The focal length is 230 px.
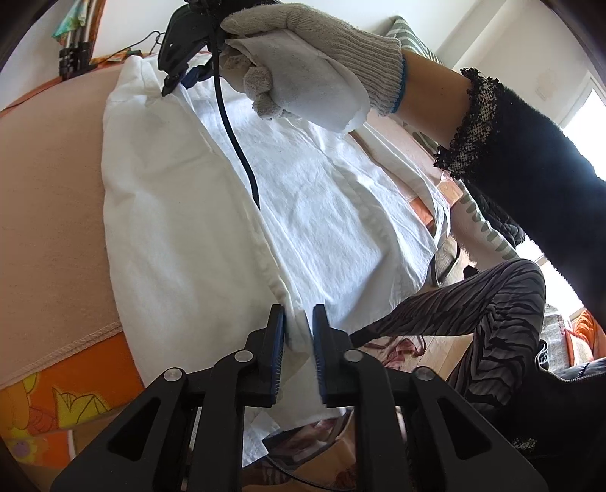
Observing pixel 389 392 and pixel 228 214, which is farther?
pixel 228 214

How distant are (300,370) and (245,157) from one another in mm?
175

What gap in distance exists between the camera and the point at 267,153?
214mm

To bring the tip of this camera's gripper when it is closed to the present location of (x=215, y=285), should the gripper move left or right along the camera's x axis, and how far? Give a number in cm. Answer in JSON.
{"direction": "left", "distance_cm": 4.7}

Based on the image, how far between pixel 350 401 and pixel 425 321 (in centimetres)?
40.4

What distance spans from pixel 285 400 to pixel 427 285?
87.4 centimetres

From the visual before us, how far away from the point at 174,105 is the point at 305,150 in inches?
6.01

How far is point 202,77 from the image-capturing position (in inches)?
7.48

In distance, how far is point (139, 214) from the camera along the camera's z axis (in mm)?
117

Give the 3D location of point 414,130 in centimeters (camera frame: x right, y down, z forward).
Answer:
(41.3, -43.2, 68.0)

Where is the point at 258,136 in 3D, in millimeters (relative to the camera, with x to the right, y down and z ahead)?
(-43, -122, 225)

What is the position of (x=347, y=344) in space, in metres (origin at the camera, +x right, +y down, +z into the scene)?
(0.019, 0.037, 0.085)

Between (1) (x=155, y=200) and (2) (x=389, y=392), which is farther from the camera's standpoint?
(1) (x=155, y=200)

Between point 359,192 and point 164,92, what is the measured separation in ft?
0.806

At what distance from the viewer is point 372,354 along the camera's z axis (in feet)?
1.846

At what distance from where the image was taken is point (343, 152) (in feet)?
0.934

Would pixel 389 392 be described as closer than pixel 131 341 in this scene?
Yes

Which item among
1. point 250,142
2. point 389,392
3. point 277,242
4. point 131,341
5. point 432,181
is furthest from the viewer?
point 432,181

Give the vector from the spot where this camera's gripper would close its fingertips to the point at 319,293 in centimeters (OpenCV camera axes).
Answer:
(1.4, -0.4, 3.2)

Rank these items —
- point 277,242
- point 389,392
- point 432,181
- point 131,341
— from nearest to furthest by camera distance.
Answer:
1. point 389,392
2. point 131,341
3. point 277,242
4. point 432,181

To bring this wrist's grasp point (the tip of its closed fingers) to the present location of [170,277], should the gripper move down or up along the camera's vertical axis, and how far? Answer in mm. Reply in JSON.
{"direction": "up", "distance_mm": 20}

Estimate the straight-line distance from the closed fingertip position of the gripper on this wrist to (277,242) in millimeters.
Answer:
55

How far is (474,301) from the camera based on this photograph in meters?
0.307

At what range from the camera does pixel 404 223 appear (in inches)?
10.34

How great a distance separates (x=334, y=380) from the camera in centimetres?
6.7

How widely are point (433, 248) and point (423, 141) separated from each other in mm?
614

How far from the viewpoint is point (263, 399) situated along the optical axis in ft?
0.201
